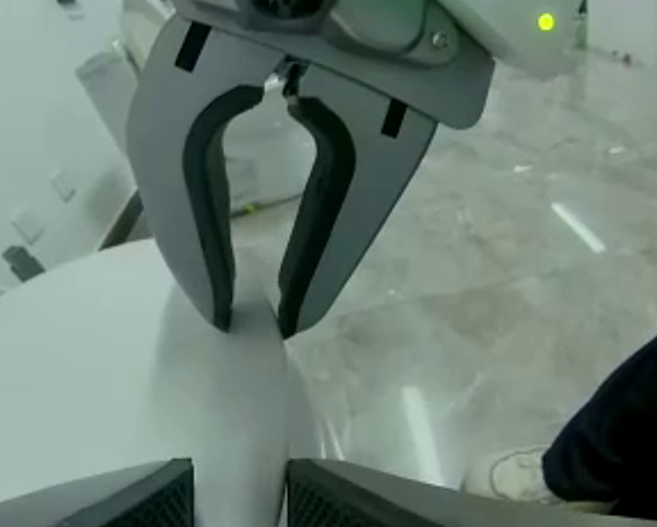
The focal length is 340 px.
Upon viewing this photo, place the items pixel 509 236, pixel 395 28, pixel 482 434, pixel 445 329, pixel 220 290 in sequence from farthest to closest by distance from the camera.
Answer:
pixel 509 236, pixel 445 329, pixel 482 434, pixel 220 290, pixel 395 28

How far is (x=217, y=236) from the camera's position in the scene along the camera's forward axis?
4.70 inches

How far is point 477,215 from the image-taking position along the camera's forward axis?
0.948 m

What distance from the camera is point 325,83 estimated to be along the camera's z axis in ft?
0.330

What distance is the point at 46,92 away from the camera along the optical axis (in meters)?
0.882

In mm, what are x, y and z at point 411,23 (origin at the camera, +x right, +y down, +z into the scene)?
(25, -64, 86)

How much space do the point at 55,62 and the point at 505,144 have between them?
5.512 ft

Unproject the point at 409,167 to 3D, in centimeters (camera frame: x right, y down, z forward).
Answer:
(2.7, -3.1, 11.6)

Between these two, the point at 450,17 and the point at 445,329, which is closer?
the point at 450,17

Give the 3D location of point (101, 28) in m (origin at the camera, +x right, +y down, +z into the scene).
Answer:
(-1.036, -1.216, 1.299)

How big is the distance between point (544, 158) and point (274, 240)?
0.941m

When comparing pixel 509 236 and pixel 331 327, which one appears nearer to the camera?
pixel 331 327

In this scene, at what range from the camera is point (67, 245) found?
0.901 m

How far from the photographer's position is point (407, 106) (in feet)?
0.355

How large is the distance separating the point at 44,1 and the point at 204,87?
162.9 centimetres

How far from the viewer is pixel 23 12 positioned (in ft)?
2.539

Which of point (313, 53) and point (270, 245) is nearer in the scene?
point (313, 53)

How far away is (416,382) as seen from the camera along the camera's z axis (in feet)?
2.024

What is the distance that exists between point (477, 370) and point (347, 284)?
0.346 metres

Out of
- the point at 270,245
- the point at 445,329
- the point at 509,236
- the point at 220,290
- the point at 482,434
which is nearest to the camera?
the point at 220,290

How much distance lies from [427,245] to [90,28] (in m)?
1.704

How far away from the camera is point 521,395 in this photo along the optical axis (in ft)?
1.848

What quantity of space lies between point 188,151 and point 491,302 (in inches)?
29.19
